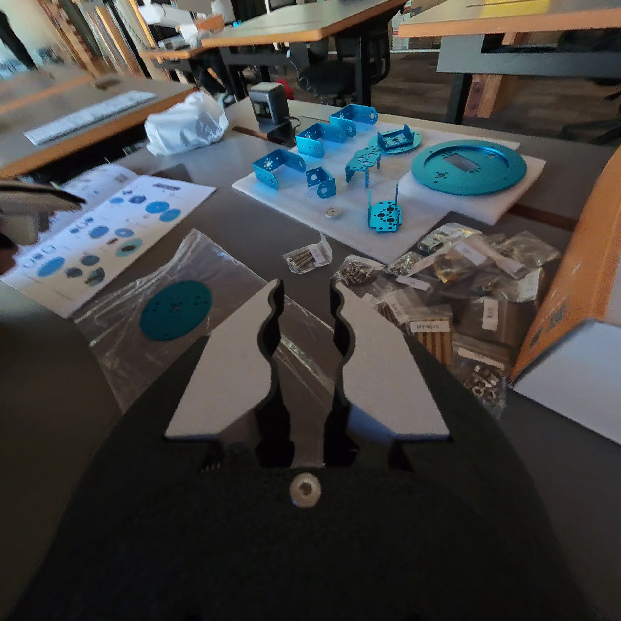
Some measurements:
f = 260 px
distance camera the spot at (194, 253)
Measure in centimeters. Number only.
33.1
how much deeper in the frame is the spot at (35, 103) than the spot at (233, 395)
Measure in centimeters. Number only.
129.2
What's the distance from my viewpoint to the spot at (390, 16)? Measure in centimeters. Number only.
135.3
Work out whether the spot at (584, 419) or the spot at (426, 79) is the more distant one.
spot at (426, 79)
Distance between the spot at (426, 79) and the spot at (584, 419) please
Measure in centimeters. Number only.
368.4
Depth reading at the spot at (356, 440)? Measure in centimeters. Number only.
7.3
